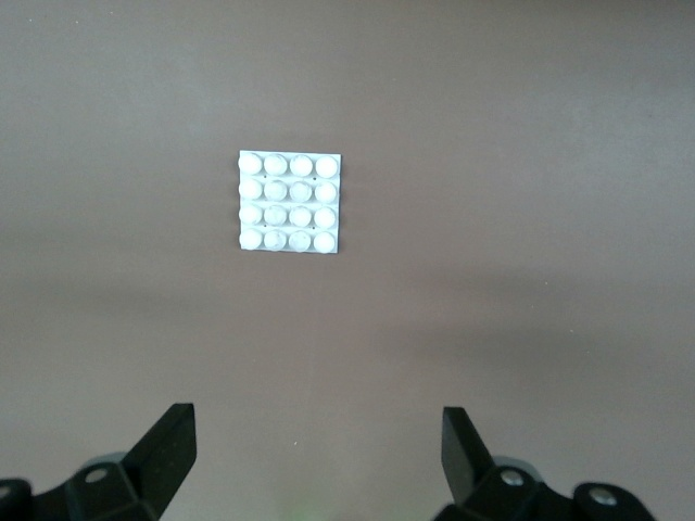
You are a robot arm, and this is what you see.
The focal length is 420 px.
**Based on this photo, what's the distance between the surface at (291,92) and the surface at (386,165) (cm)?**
Straight line: 14.8 centimetres.

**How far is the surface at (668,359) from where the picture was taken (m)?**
About 0.583 metres.

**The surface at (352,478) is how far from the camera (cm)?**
Estimated at 63.6 centimetres.

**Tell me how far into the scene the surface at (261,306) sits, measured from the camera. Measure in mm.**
Depth: 580 millimetres.

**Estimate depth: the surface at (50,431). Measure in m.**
I'd estimate 0.629 metres.

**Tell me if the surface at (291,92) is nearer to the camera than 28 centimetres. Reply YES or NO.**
NO.

